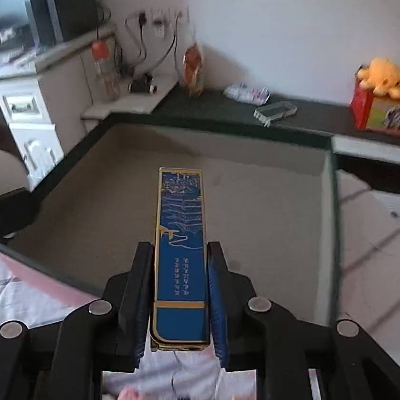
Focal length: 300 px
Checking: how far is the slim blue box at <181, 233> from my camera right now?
Estimated at 10.9 cm.
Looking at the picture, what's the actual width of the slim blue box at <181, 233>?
Approximately 1.8 cm.
